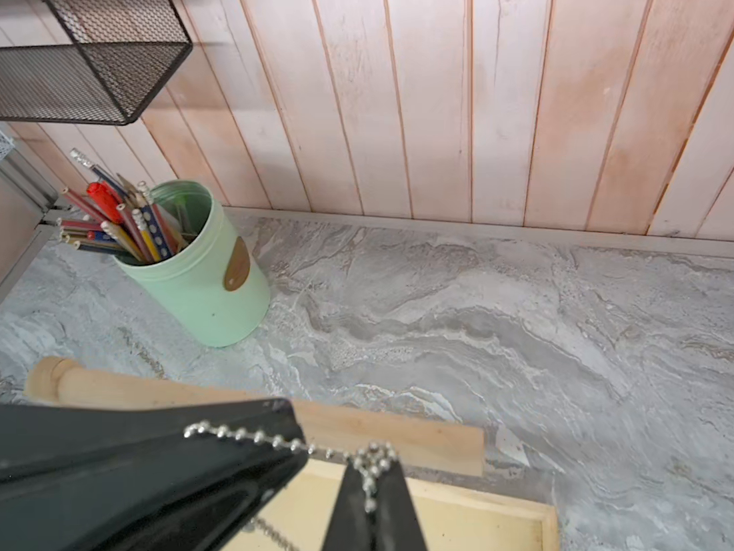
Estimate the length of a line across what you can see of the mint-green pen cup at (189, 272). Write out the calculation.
Actual size ≈ 10.4 cm
Edge pixels: (160, 304), (233, 225)
Size in pixels = √((233 - 160)² + (304 - 225)²) = 108 px
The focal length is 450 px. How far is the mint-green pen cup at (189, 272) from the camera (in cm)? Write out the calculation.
Distance from the camera = focal length · actual size / size in pixels = 450 · 10.4 / 108 = 43.3 cm
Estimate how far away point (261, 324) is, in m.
0.53
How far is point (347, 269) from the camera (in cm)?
55.7
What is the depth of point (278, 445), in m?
0.10
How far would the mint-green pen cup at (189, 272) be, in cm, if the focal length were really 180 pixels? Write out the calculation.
Distance from the camera = focal length · actual size / size in pixels = 180 · 10.4 / 108 = 17.3 cm
